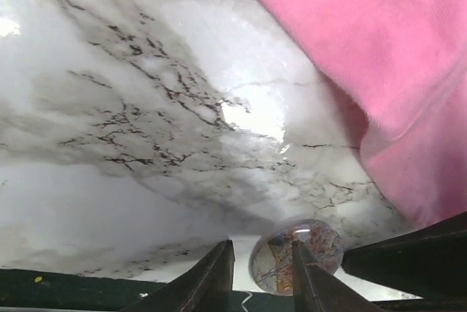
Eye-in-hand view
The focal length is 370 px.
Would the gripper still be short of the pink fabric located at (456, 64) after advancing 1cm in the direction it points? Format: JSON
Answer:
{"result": true}
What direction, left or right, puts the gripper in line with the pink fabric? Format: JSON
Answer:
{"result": "right"}
